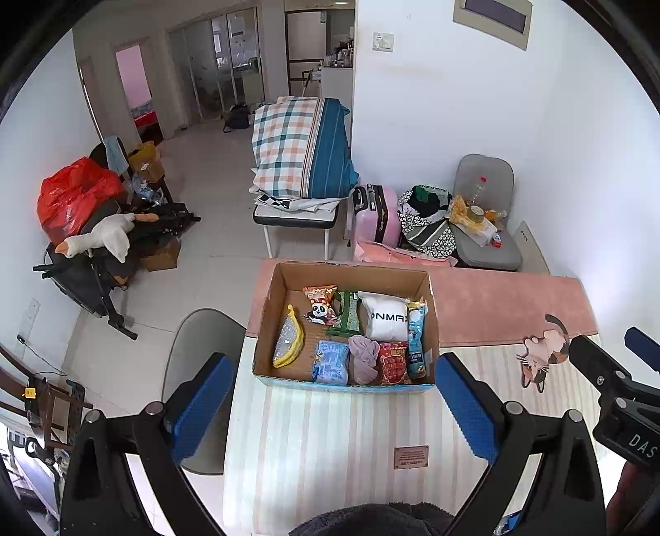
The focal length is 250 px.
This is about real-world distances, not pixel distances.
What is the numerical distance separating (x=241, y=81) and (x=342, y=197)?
358.3 centimetres

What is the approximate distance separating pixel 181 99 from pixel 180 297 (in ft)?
12.453

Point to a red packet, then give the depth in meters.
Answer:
(394,363), 0.488 meters

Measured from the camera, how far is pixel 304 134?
110.1cm

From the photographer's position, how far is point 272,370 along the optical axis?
513 mm

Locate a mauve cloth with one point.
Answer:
[363,357]

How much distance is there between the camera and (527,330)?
0.563 meters

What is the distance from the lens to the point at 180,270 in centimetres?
158.7

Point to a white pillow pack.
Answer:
(388, 316)

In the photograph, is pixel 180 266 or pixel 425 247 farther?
pixel 180 266

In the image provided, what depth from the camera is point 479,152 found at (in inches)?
41.85

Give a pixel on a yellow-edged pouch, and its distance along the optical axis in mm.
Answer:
[287, 344], 515 mm

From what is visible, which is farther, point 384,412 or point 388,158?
point 388,158

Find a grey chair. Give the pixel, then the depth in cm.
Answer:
[202,342], 48.2 cm

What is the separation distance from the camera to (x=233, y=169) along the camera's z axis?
234.4 cm

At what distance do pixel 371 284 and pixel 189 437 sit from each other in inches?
21.50

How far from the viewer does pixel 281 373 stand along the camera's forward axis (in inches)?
20.13

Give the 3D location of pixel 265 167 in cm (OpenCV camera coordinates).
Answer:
(-33.9, -57.3, 116.7)

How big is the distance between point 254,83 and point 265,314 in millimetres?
4174

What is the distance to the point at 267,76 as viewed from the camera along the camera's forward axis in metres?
2.736

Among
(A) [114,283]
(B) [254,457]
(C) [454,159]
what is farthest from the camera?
(A) [114,283]

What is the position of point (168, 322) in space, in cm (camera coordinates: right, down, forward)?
(-104.1, 26.7, 135.9)

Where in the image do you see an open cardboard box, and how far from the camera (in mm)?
(430, 313), 505 mm
